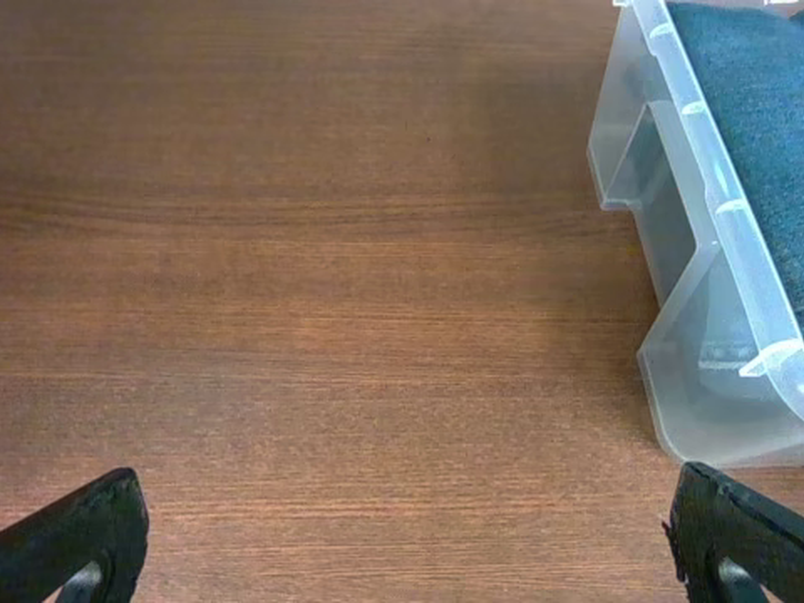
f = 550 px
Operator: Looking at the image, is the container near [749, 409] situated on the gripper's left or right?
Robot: right
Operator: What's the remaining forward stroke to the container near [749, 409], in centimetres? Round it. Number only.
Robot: 10
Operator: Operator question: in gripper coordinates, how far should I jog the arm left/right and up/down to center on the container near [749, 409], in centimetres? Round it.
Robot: right 13, then down 6
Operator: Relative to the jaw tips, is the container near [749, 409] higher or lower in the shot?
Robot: higher
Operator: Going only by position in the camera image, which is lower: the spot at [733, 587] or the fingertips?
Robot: the spot at [733, 587]
